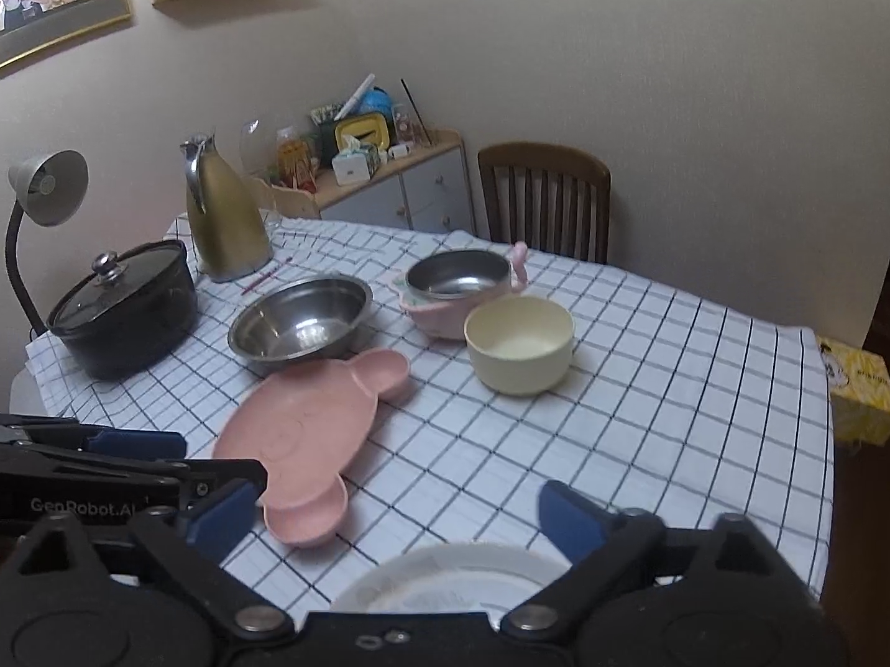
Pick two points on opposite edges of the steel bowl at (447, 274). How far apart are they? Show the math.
Real span: about 12.6 cm
Opposite edges: (406, 281), (510, 267)
Apparent span = sqrt((510 - 406)^2 + (281 - 267)^2) = 105 px
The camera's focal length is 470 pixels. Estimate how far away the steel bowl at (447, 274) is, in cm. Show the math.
Distance = focal length * real span / apparent span = 470 * 12.6 / 105 = 56.4 cm
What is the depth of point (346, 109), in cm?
123.7
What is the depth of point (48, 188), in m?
0.584
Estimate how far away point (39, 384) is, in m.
0.647
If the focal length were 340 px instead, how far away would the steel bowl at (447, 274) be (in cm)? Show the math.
Distance = focal length * real span / apparent span = 340 * 12.6 / 105 = 40.8 cm
